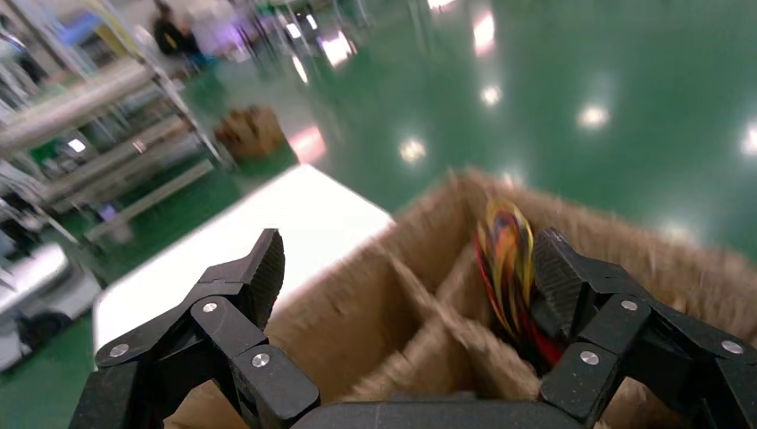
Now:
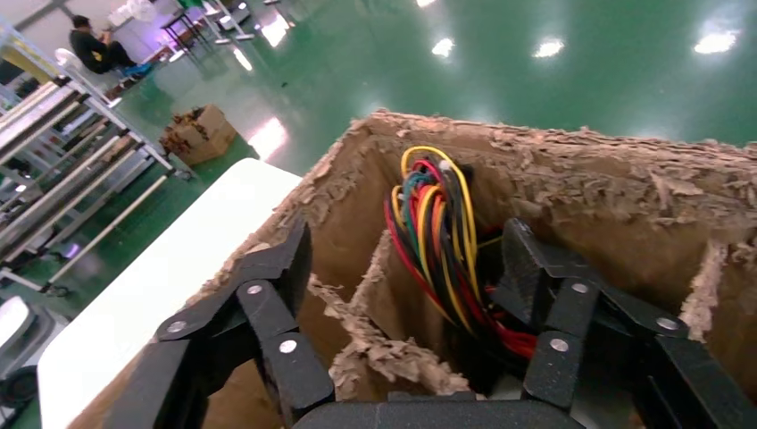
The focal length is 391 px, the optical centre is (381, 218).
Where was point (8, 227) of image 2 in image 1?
[61, 179]
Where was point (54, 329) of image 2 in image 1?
[82, 281]
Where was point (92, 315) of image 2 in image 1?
[149, 274]
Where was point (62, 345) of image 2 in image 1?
[120, 295]
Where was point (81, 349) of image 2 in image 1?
[137, 301]
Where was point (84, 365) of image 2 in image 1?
[138, 316]
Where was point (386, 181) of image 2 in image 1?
[464, 219]
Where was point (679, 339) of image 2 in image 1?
on the gripper
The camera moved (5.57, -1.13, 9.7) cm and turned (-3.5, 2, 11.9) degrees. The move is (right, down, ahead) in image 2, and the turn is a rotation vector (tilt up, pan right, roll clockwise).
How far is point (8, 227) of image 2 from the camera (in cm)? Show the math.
Match in image 1: (61, 179)
Lens distortion: small
With the camera's turn undone = (61, 179) rotated by (3.5, -2, -11.9) degrees = (33, 224)
Parallax in x = 33 - 8 = 25 px
Pixels from centre = 33 - 381 = -348 px
Depth = (focal length * move right - pixels from centre * move ahead) / parallax = (391 * 5.57 - (-348) * 9.7) / 25 = (2177.87 - (-3375.6)) / 25 = 5553.47 / 25 = 222.1 cm
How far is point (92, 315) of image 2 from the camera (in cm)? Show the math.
Match in image 1: (149, 274)
Lens distortion: small
With the camera's turn undone = (149, 274) rotated by (3.5, -2, -11.9) degrees = (147, 299)
Parallax in x = 147 - 92 = 55 px
Pixels from centre = 147 - 381 = -234 px
Depth = (focal length * move right - pixels from centre * move ahead) / parallax = (391 * 5.57 - (-234) * 9.7) / 55 = (2177.87 - (-2269.8)) / 55 = 4447.67 / 55 = 80.9 cm
